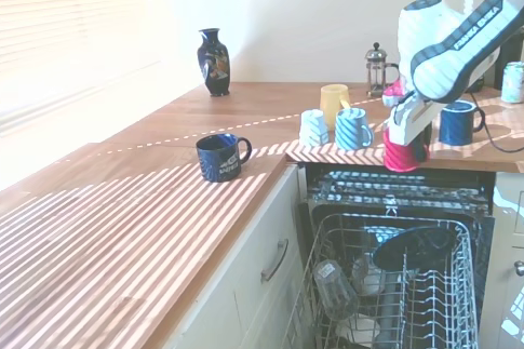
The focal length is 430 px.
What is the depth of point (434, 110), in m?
0.895
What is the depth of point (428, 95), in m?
0.697
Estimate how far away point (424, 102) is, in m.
0.842
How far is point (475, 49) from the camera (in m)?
0.620
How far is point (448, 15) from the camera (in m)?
0.733
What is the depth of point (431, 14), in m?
0.737
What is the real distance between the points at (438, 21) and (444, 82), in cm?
13.7
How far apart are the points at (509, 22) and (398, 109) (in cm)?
27.1
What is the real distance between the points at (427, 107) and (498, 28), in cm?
29.4
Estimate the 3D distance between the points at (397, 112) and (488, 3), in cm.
27.3
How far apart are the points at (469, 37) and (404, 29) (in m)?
0.171
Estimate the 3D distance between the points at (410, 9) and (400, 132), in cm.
22.6
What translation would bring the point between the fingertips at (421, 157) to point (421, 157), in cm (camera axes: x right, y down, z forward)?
-0.4, -0.1, -1.5
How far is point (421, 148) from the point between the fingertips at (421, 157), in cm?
4.1
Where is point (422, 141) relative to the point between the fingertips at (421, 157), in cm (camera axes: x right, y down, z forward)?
-1.0, -3.6, -4.7
